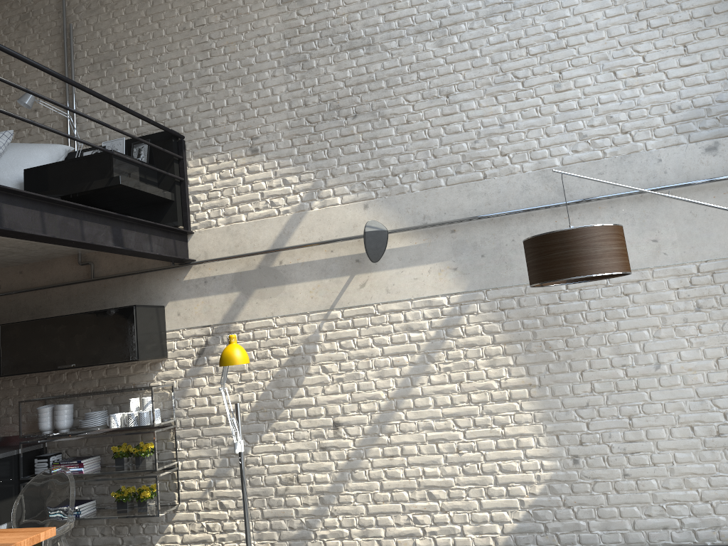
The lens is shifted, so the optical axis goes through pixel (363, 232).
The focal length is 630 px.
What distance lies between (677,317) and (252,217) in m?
3.14

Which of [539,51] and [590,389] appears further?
[539,51]

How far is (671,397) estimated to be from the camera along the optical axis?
4024 millimetres

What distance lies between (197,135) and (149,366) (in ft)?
6.38

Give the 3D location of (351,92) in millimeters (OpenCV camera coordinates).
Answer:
(-98, -1100, 4940)

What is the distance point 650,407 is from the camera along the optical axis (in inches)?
159

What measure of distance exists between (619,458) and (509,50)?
292 centimetres

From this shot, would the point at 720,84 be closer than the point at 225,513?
Yes

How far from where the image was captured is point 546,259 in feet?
11.3

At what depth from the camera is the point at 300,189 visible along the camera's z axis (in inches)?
195

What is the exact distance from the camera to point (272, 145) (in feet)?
16.6

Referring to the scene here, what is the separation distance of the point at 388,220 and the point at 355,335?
89 centimetres

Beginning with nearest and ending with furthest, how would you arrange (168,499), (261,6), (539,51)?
1. (539,51)
2. (168,499)
3. (261,6)

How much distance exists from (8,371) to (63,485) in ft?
6.07

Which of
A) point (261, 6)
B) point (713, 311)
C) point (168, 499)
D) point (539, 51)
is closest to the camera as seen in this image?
point (713, 311)

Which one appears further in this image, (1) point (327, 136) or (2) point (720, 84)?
(1) point (327, 136)

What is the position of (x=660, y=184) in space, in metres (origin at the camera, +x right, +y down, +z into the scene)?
(1.99, -0.32, 4.21)

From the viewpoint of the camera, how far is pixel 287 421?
15.5 feet

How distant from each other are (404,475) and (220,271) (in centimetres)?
211

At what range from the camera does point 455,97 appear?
4.69 metres

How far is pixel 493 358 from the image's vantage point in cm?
437

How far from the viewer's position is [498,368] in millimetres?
4354

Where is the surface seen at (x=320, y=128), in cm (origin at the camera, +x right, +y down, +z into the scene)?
(-35, -82, 497)
